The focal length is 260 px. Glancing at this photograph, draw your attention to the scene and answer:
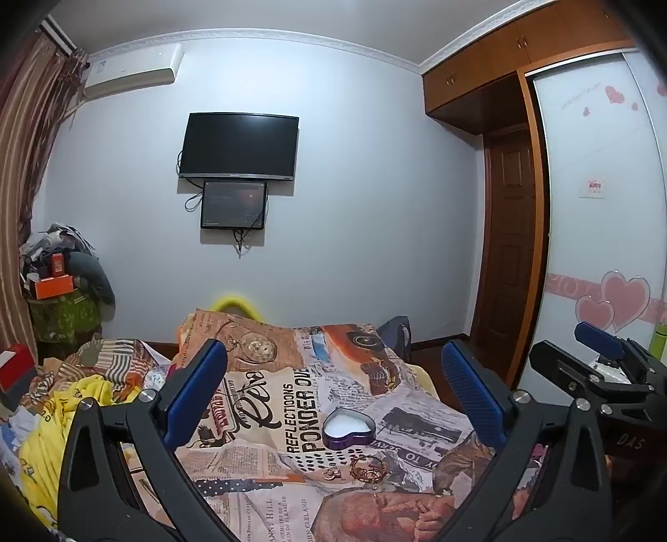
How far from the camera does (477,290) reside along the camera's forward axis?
2.131 m

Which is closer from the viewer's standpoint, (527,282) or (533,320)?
(533,320)

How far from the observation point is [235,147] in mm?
1356

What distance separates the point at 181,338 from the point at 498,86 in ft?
7.115

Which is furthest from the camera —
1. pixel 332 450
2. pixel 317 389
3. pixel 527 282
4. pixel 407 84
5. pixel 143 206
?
pixel 407 84

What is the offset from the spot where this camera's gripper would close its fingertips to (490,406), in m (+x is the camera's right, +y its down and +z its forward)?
(0.055, 0.013, -0.063)

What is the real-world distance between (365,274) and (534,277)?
44.49 inches

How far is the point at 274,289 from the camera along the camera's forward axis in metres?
1.626

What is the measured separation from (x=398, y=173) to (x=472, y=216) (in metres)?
0.876

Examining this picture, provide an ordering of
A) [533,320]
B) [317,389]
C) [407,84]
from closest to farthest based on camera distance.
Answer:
[317,389]
[533,320]
[407,84]

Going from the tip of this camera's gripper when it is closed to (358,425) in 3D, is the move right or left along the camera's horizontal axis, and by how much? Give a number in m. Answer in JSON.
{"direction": "right", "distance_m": 0.047}

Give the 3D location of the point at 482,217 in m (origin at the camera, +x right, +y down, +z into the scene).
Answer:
(1.382, -0.478, 2.066)

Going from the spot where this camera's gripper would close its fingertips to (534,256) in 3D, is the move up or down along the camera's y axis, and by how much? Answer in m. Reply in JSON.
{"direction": "up", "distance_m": 0.099}

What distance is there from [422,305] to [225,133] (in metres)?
1.939

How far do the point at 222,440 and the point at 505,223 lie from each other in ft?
7.587

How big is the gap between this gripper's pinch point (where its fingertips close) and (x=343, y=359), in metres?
0.783

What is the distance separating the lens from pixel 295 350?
0.892 metres

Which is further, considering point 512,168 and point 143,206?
point 512,168

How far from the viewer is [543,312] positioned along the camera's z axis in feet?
3.213

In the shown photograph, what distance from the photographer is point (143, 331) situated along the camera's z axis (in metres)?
1.358

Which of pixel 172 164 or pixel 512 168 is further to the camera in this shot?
pixel 512 168

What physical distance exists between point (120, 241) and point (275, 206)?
109.6cm

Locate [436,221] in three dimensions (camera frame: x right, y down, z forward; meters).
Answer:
(0.838, -0.387, 1.960)

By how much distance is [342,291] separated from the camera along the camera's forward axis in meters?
1.779

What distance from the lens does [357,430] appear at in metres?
0.407

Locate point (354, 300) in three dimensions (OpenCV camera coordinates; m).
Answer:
(0.150, 0.228, 1.818)

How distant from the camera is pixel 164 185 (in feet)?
4.279
